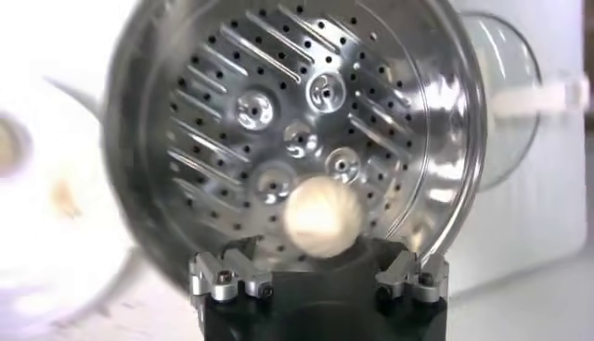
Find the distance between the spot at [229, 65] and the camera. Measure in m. 0.276 m
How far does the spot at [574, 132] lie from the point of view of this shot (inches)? 23.1 in
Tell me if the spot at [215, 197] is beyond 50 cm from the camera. no
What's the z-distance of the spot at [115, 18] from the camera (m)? 0.377 m
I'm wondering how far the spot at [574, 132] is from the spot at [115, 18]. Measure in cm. 79.3 cm
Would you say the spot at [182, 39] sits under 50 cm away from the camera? yes
